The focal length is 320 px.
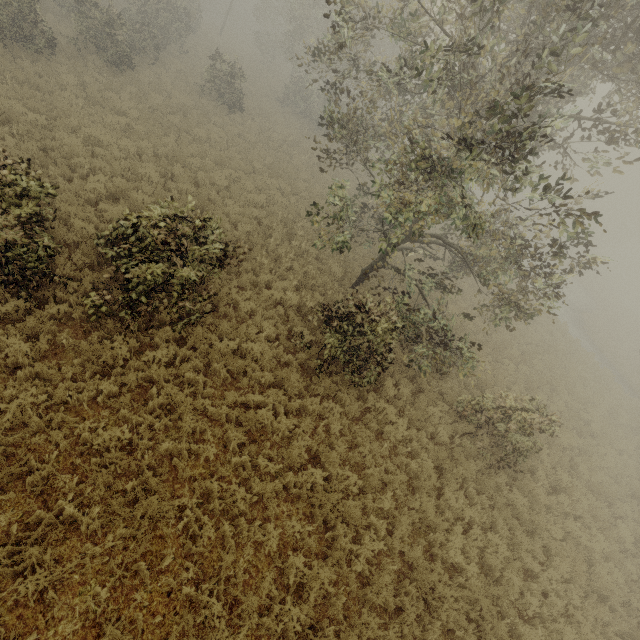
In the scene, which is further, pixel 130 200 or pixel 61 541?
pixel 130 200

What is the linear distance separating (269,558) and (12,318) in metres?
7.01

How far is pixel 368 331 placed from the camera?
844 cm

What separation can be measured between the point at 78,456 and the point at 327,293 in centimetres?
866

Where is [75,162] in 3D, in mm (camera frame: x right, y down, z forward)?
(-7784, -5014, 10188)

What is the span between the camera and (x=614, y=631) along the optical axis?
841cm

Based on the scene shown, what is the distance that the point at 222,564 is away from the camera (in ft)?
17.5

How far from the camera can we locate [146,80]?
676 inches

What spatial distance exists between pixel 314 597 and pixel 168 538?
284 cm

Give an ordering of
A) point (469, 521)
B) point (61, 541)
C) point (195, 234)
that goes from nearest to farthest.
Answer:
point (61, 541) → point (195, 234) → point (469, 521)

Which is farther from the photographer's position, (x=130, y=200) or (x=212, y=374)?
(x=130, y=200)

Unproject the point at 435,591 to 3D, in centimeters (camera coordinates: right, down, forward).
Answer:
(241, 567, 669)

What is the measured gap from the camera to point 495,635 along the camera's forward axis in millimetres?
6660

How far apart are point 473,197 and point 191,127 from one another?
1469 cm

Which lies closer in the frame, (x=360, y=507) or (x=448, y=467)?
(x=360, y=507)

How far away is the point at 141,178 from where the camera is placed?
11625 mm

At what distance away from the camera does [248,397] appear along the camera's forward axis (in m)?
7.80

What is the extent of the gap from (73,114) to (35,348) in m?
10.3

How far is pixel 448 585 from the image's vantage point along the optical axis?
6.87 m

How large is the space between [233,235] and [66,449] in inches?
335

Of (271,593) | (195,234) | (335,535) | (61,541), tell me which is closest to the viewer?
(61,541)

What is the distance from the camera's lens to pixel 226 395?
7.54 m

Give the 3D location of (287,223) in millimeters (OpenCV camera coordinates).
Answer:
(-1446, -4295, 14242)
